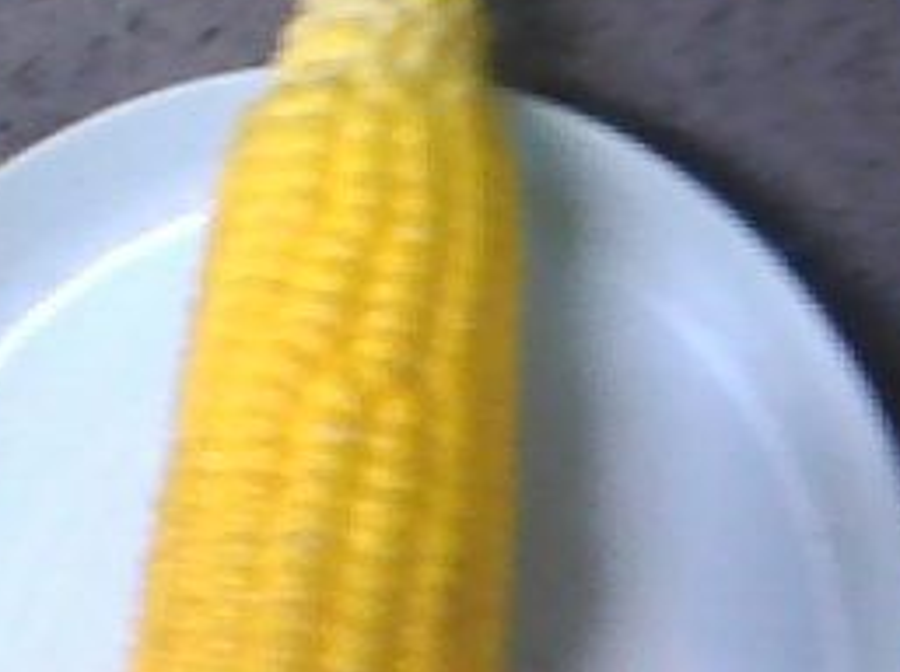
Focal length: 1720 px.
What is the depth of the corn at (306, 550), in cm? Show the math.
Actual span ≈ 4.3 cm
Edge pixels: (154, 537), (506, 567)
Span in the image = √((506 − 154)² + (567 − 537)²) = 353 px
Depth = focal length × actual span ÷ span in the image = 1720 × 4.3 ÷ 353 = 21.0 cm
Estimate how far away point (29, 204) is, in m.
0.254
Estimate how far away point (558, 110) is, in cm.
23.0
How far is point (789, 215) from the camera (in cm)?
24.0
